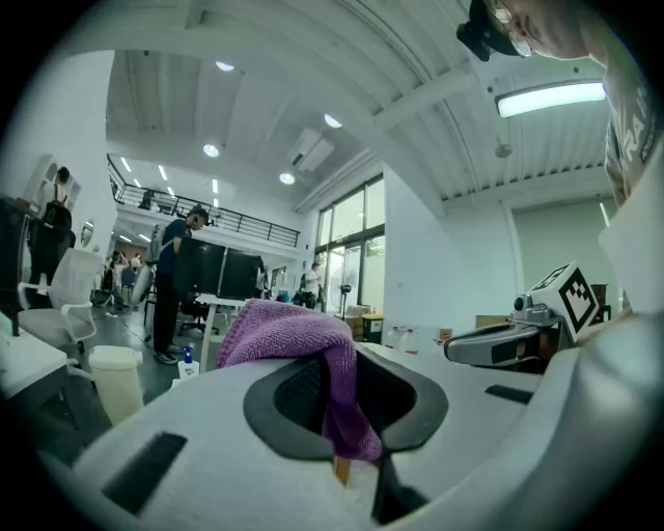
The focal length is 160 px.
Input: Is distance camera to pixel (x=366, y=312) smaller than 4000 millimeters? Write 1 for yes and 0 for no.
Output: 1
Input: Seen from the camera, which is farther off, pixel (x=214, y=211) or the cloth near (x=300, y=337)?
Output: Pixel (x=214, y=211)
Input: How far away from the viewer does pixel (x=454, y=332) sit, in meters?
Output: 2.001 meters
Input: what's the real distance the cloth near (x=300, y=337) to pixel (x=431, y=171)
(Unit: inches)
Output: 105.8 inches
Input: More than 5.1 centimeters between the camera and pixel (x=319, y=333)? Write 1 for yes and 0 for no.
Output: 1
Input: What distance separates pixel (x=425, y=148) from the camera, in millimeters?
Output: 1565 millimeters
